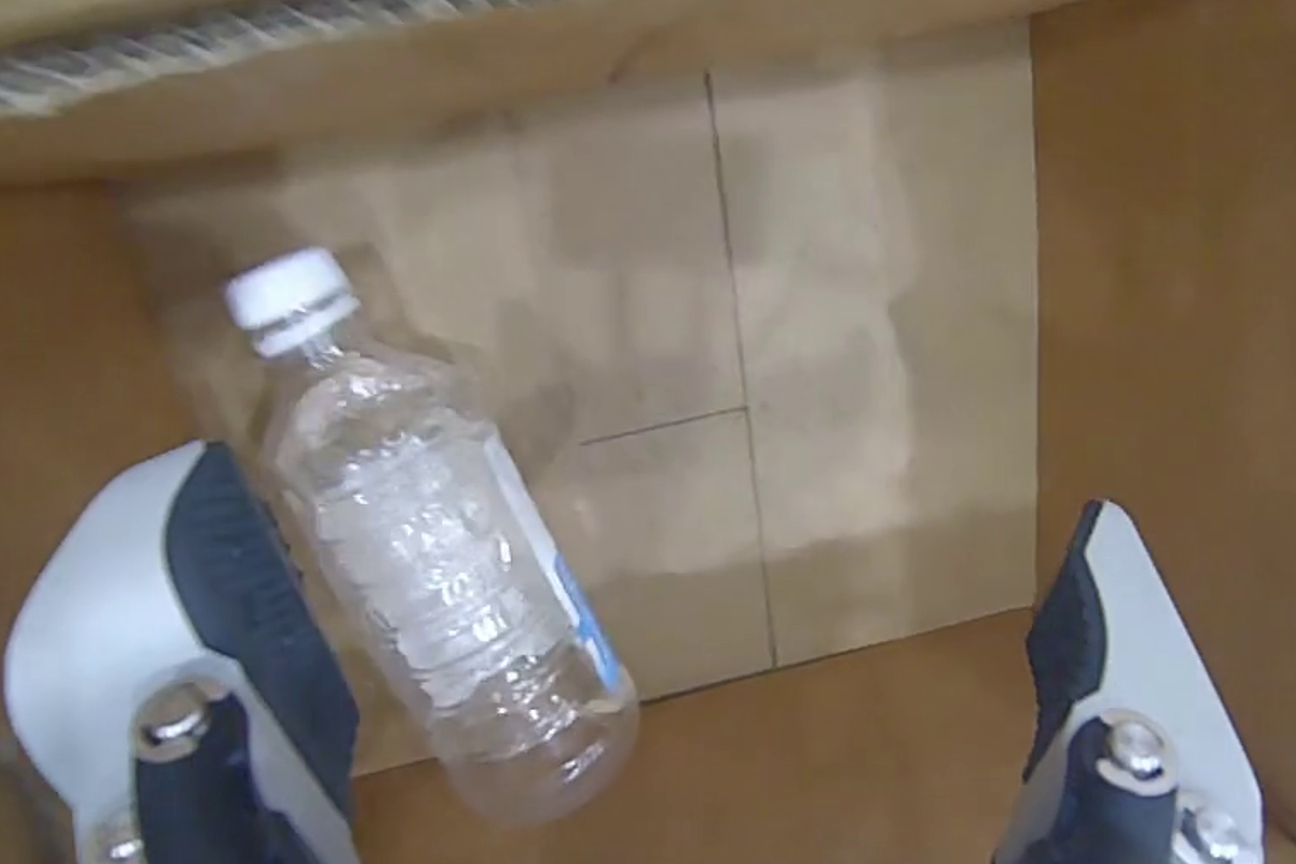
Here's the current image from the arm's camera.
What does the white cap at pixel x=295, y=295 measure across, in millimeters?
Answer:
21 mm.
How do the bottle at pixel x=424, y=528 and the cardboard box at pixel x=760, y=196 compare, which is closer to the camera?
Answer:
The bottle.
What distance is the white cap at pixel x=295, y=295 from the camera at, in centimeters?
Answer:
21.1 cm.
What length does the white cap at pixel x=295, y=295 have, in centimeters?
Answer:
3.0 cm.
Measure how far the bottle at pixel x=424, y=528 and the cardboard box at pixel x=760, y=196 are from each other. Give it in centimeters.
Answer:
15.0 cm.
